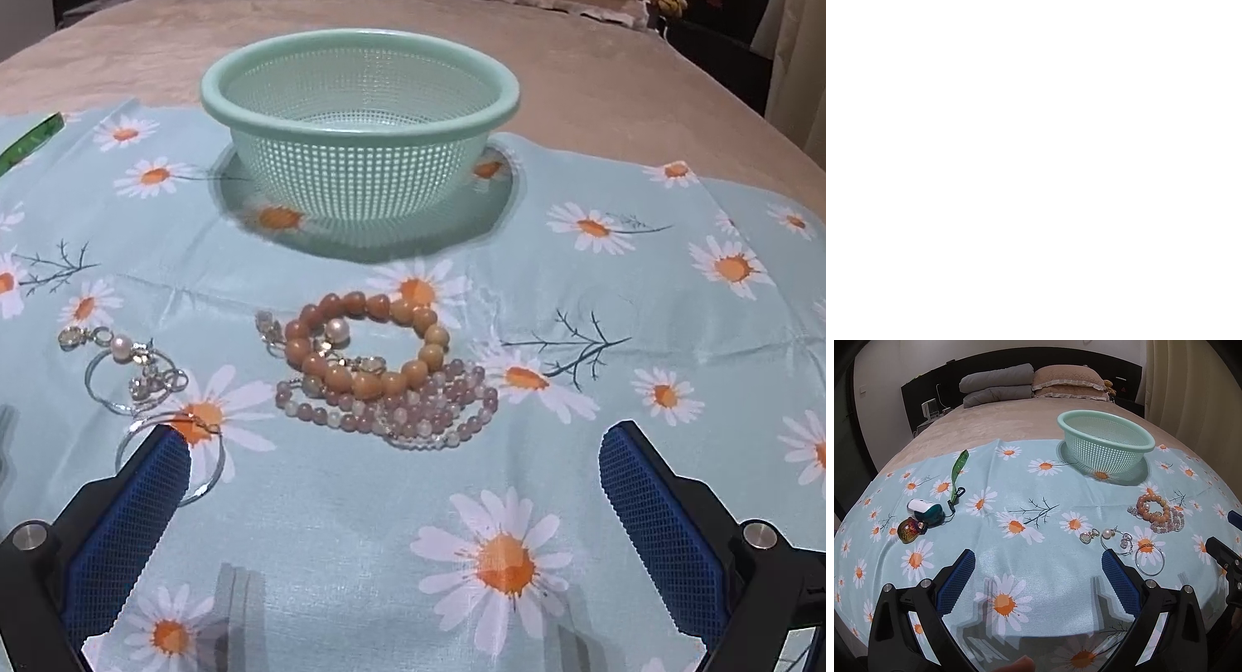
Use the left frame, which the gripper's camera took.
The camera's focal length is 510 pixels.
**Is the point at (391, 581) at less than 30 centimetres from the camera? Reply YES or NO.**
YES.

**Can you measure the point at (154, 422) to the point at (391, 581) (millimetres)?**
115

